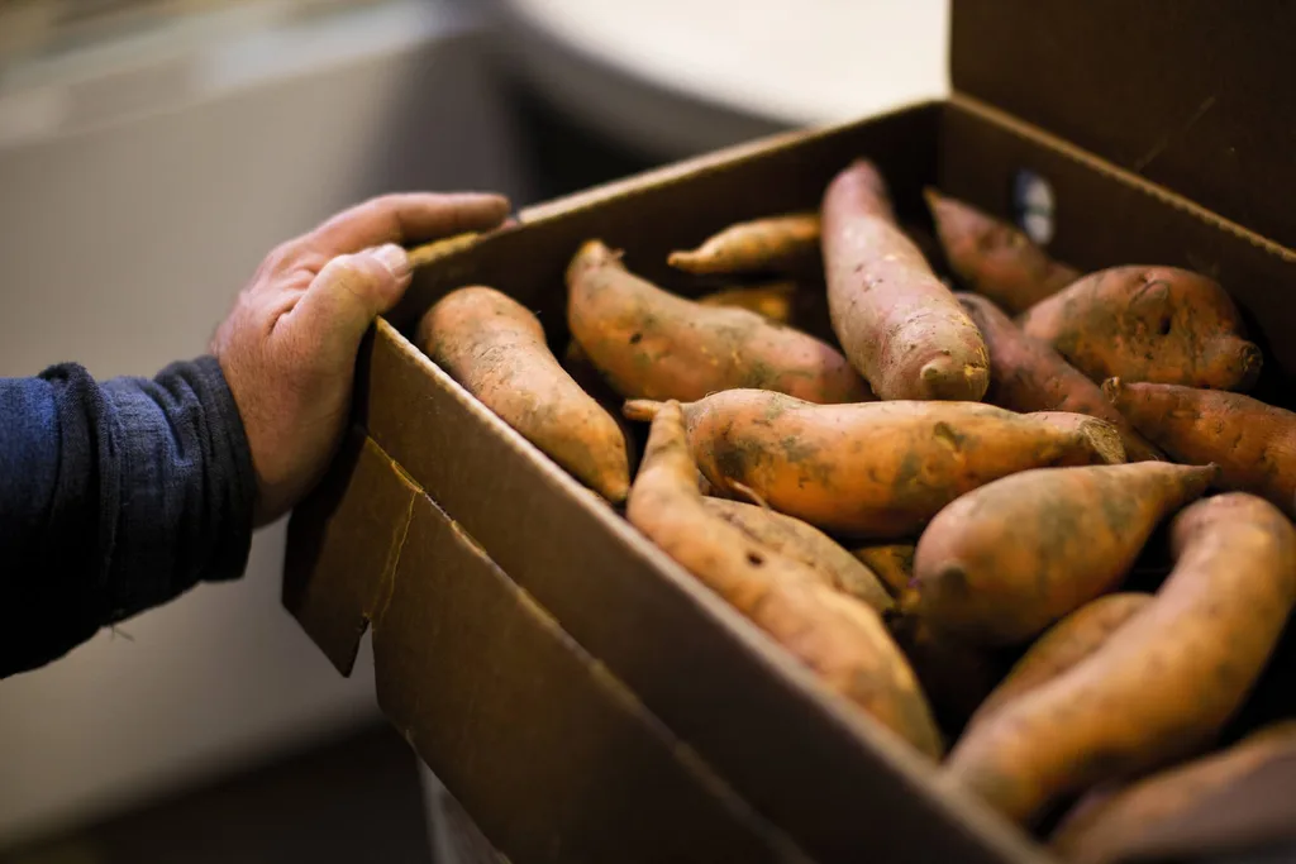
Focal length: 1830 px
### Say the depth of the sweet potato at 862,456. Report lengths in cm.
75.5 cm

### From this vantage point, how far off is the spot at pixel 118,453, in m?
0.829 m

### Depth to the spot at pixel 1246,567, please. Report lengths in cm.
69.1 cm

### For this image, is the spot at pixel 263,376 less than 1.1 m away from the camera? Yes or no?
Yes

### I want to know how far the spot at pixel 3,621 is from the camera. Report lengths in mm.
826 mm

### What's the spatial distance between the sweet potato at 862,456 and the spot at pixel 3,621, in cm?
39.3 cm

